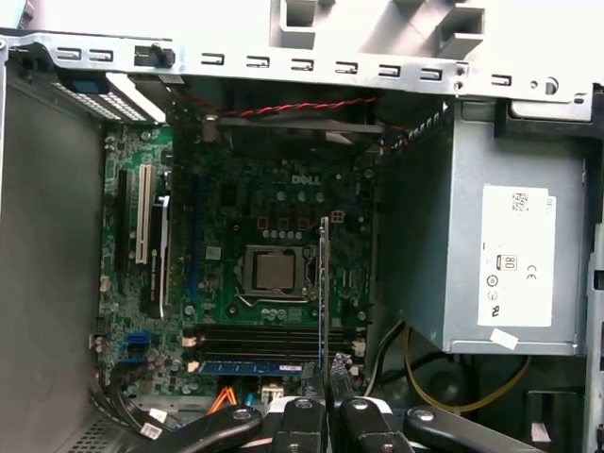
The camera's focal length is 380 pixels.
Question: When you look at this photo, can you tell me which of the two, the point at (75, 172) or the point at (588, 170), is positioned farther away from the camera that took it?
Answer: point at (75, 172)

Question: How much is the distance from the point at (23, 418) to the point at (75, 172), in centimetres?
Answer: 17.9

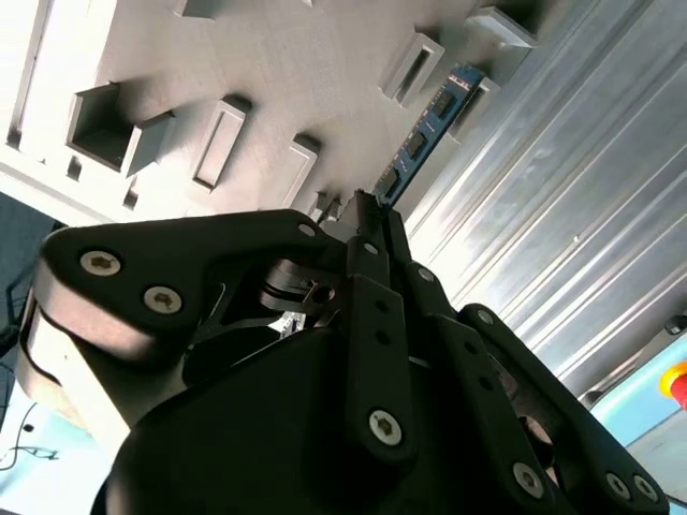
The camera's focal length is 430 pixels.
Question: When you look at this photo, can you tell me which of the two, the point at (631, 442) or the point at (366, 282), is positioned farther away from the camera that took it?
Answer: point at (631, 442)

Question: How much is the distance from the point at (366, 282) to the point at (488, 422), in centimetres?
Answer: 4.1

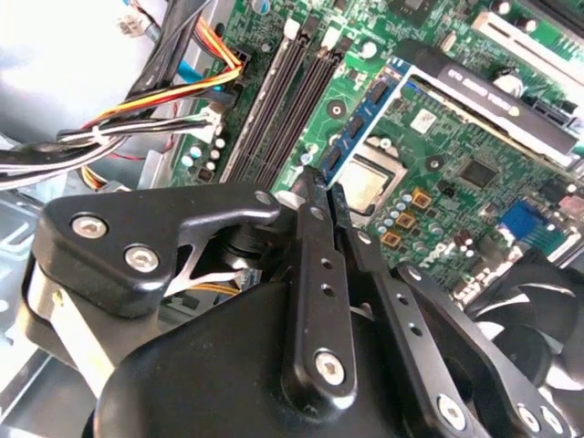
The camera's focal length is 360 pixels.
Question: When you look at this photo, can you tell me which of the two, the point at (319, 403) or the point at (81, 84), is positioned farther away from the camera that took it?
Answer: point at (81, 84)

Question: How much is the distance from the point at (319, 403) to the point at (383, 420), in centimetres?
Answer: 1.6

